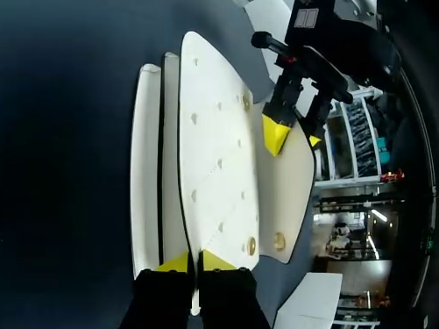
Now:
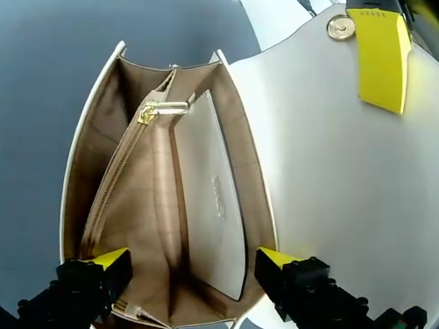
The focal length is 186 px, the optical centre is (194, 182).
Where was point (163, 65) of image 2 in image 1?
hidden
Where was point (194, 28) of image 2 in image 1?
[221, 26]
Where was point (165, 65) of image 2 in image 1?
hidden
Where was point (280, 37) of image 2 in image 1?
hidden
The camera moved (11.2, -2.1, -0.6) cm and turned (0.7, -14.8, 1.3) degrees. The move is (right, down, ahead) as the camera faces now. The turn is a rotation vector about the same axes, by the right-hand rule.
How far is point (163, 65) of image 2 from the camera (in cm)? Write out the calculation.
Match in image 1: hidden, so can't triangulate
Estimated depth ≈ 21.9 cm
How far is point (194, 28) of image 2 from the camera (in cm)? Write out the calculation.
Match in image 1: (221, 26)
Lens distortion: too large to triangulate
Estimated depth ≈ 25.6 cm
